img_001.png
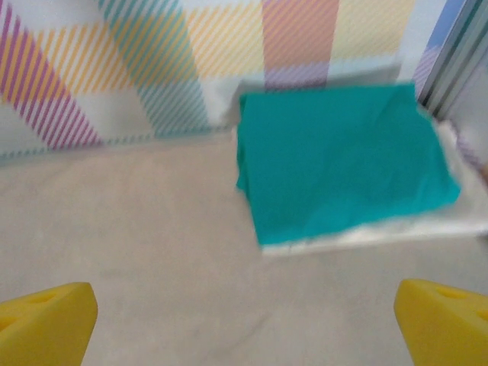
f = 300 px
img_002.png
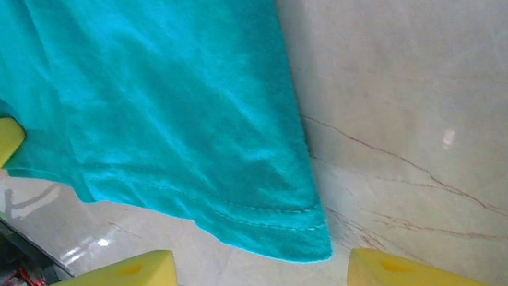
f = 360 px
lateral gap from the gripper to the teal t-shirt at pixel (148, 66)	Left: 4 centimeters.
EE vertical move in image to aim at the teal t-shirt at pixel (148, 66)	Up.
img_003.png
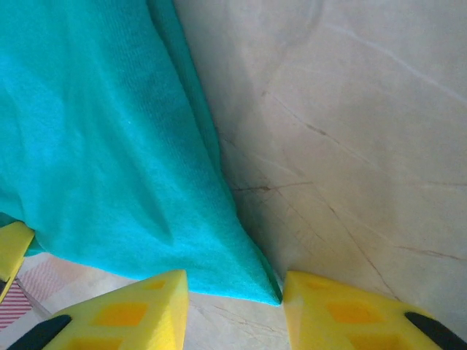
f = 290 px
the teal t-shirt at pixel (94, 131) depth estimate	10 centimeters.
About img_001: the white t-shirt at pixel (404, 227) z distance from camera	32 centimeters.
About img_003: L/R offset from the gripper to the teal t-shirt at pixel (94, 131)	Left: 5 centimeters.
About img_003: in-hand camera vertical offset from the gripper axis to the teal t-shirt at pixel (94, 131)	Up: 4 centimeters.
